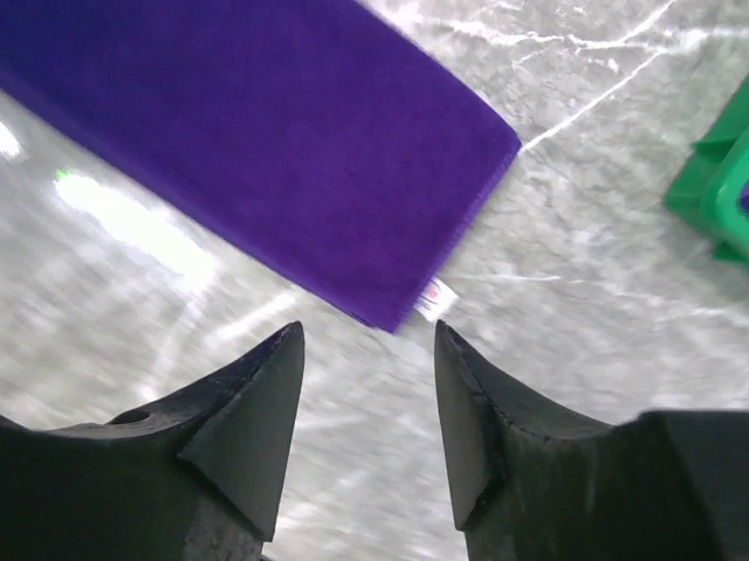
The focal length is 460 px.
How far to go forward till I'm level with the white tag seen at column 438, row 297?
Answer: About 9.6 centimeters
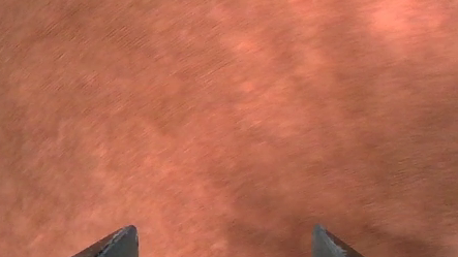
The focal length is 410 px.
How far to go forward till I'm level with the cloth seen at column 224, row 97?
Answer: About 7.3 centimeters
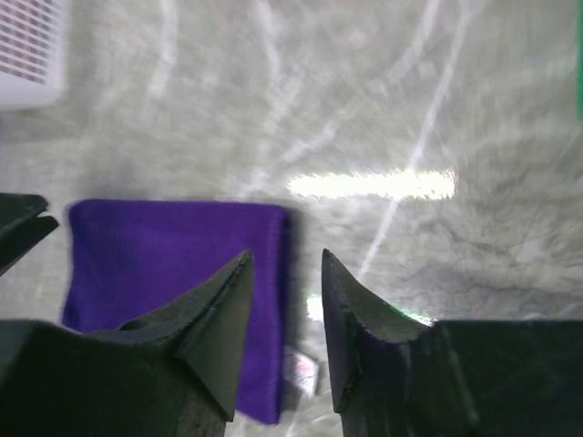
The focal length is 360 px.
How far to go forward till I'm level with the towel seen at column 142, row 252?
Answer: About 9.9 centimeters
